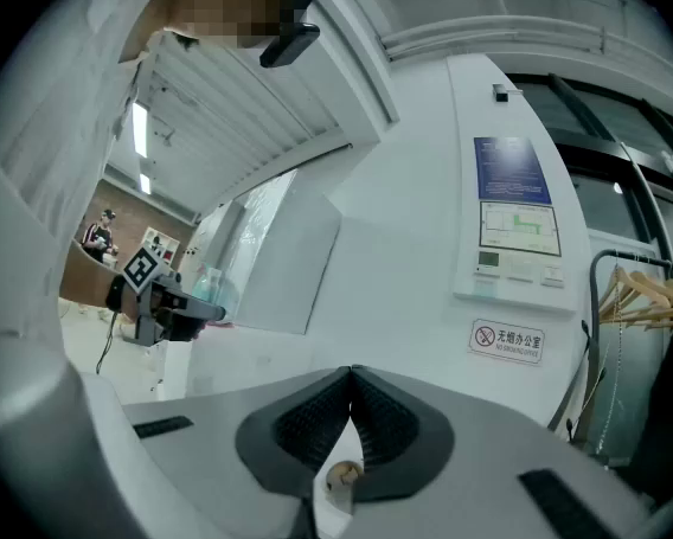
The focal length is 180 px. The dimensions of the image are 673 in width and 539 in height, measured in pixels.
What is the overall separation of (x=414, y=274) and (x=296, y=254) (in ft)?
1.576

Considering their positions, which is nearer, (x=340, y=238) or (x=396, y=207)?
(x=396, y=207)

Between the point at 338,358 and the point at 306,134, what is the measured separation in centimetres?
182.7

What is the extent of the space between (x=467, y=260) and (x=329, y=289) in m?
0.582

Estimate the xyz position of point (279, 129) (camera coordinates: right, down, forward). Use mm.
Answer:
(-557, -1294, 1407)

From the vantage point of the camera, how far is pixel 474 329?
17.92 inches

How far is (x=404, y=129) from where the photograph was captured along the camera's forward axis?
3.362 ft

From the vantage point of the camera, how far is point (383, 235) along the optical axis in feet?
2.579

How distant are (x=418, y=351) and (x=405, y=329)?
0.087 metres

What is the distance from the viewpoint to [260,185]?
6.011ft

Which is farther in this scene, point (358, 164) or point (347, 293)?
point (358, 164)

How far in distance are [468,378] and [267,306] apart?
28.95 inches

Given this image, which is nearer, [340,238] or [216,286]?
[216,286]

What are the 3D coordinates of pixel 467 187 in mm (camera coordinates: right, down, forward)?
(536, -348, 595)

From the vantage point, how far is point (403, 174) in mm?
864

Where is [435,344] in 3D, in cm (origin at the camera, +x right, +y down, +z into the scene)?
(32.3, 24.7, 50.9)

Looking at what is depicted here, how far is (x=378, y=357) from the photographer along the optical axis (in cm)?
59.4

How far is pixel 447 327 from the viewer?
0.508 m

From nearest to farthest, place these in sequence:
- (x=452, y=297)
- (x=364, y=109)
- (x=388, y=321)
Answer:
(x=452, y=297) → (x=388, y=321) → (x=364, y=109)

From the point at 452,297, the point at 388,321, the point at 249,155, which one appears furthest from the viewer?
the point at 249,155

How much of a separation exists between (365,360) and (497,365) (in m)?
0.449

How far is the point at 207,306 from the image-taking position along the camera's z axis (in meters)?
0.261

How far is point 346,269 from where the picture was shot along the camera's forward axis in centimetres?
82.2
